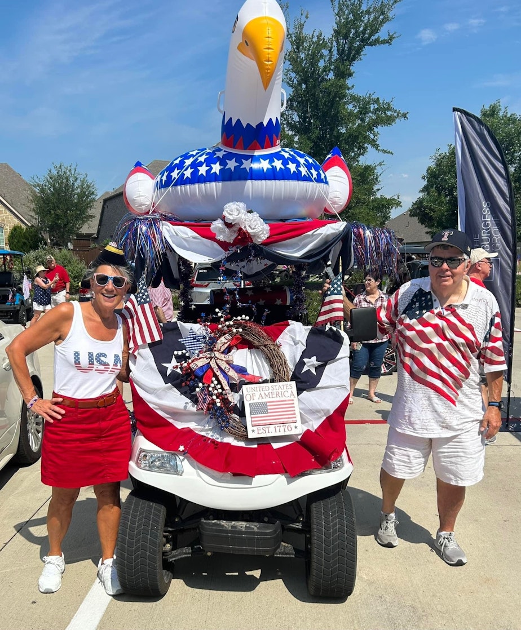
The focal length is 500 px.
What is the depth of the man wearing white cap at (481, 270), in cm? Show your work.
Opposite edges: (485, 250), (472, 281)
Physical size ≈ 32.6 cm
Size in the image = √((485 - 472)² + (281 - 250)²) = 34 px
Distance = focal length × physical size / size in the image = 500 × 32.6 / 34 = 479.4 cm
